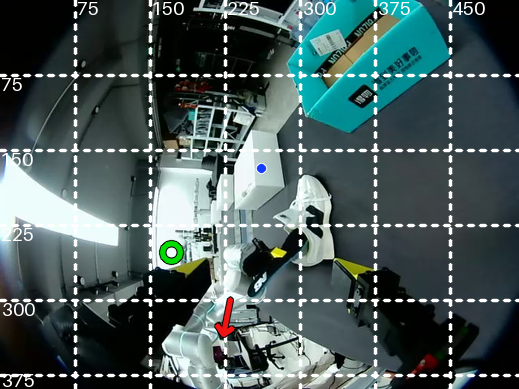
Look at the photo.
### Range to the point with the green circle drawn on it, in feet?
approx. 13.4 feet

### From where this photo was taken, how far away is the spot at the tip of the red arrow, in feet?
approx. 5.8 feet

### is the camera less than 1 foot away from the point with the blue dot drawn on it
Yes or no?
no

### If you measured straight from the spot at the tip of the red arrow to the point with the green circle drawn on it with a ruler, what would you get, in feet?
approx. 10.5 feet

